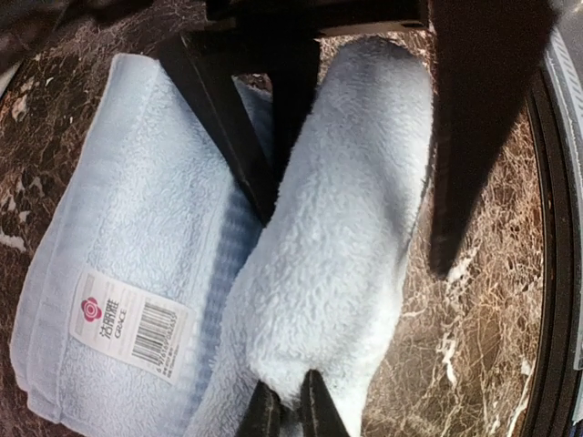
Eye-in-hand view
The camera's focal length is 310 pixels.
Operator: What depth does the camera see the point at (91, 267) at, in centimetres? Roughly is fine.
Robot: 10
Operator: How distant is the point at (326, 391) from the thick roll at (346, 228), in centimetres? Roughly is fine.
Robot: 4
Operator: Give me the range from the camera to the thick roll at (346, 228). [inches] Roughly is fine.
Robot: 3
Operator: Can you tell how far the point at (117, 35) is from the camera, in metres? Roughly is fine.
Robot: 0.14
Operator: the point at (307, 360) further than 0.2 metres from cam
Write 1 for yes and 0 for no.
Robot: 0
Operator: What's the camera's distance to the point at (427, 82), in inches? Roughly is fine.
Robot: 3
